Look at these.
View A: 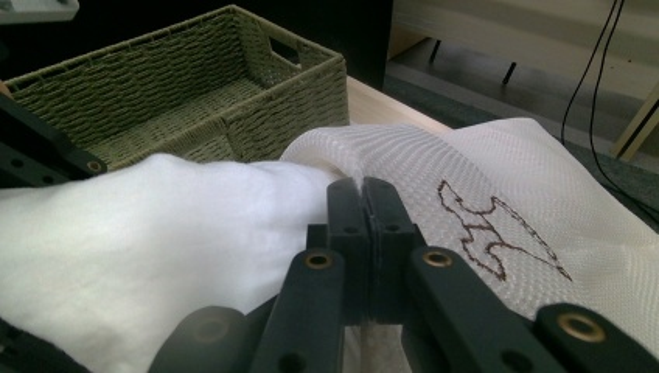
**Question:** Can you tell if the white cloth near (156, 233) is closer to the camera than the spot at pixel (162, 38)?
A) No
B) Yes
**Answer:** B

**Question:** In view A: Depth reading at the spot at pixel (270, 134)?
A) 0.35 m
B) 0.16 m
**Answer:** A

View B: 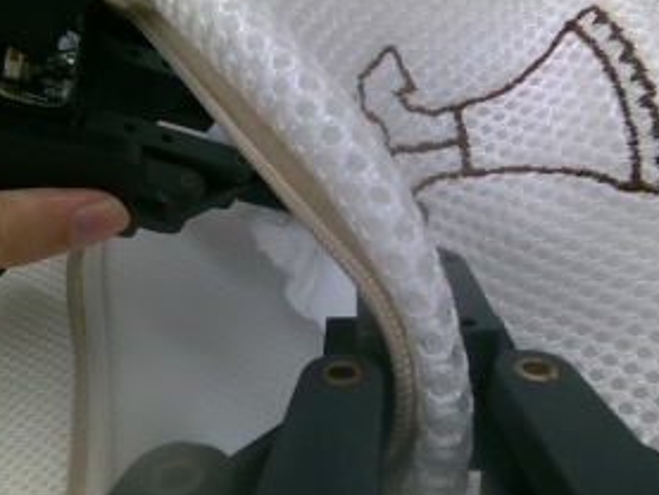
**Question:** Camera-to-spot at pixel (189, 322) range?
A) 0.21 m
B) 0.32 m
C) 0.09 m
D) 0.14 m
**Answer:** A

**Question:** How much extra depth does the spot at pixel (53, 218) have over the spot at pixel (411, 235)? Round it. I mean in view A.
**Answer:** 0.03 m

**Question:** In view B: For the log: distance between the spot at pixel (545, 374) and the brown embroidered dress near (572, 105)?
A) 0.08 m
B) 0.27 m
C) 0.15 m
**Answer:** C

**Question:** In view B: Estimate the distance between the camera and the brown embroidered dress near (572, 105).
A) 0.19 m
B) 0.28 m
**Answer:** A

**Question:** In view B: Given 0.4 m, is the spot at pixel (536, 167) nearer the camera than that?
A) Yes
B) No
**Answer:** A

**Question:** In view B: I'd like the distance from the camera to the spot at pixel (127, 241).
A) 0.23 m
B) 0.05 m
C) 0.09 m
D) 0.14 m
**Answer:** A

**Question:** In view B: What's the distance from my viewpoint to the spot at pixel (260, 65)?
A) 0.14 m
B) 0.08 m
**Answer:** B

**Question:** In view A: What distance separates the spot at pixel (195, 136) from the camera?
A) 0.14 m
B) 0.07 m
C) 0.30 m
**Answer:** C

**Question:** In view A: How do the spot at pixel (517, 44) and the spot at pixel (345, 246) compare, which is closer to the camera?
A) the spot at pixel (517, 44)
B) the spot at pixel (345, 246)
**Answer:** B

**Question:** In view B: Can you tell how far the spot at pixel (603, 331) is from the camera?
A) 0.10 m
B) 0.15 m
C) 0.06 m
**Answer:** B

